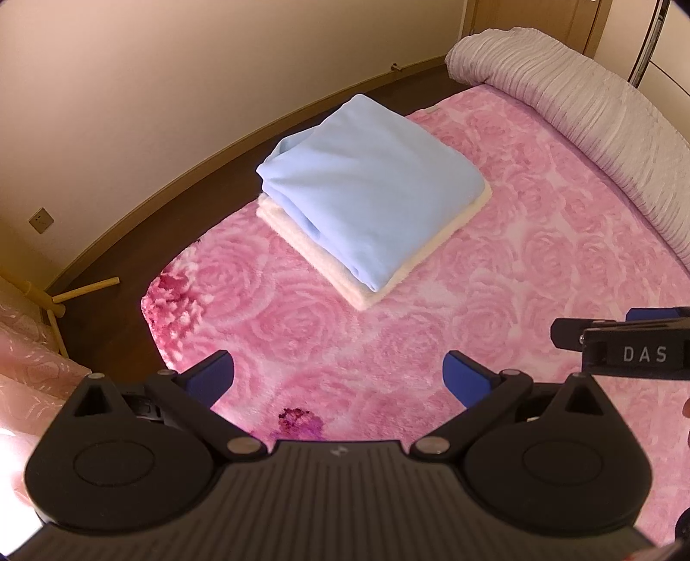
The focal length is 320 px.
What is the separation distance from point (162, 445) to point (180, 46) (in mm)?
1188

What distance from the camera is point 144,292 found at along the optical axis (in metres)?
1.04

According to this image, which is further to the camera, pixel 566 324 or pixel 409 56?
pixel 409 56

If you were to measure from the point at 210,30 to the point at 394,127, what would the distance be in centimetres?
88.6

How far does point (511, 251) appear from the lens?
470 millimetres

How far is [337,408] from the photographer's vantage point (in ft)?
1.16

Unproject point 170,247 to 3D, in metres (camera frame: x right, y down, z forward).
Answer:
(-0.639, -0.113, 1.115)

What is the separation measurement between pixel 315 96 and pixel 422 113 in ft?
2.96

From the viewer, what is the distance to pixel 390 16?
1189mm

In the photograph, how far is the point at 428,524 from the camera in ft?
0.13

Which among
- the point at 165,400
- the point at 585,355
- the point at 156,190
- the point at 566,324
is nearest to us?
the point at 165,400

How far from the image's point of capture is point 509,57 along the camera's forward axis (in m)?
0.60

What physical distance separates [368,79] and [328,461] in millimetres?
1747

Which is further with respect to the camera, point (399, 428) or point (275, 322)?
point (275, 322)

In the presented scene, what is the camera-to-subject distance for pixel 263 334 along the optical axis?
395 mm

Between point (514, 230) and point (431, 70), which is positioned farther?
point (431, 70)

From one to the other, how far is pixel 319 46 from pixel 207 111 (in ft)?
1.83

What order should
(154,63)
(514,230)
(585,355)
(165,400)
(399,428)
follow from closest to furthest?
1. (165,400)
2. (585,355)
3. (399,428)
4. (514,230)
5. (154,63)

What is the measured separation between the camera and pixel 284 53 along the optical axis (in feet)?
3.48

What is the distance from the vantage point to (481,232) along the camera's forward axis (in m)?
0.48

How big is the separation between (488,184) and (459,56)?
1.659ft

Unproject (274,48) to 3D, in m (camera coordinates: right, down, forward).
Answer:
(-0.247, -0.895, 1.014)

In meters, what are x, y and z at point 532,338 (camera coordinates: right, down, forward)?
(0.283, 0.089, 0.403)
